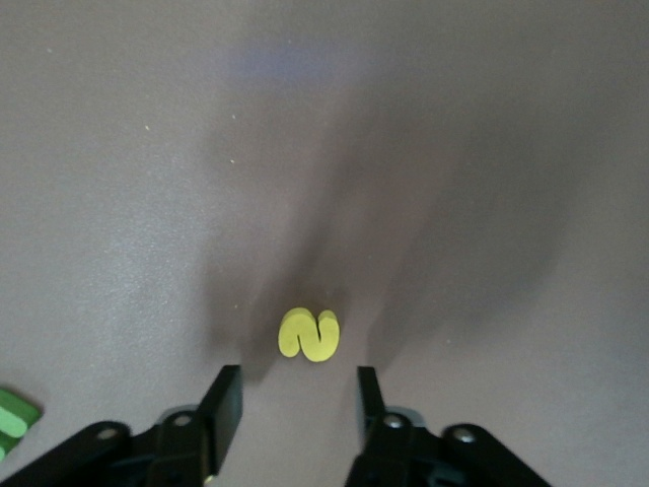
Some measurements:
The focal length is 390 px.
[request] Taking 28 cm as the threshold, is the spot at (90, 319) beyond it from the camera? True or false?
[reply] false
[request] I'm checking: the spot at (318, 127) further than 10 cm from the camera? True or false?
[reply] true
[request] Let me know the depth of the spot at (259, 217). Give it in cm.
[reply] 15.7 cm
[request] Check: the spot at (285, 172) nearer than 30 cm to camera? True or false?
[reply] true
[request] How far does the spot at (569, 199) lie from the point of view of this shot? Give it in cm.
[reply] 16.7 cm
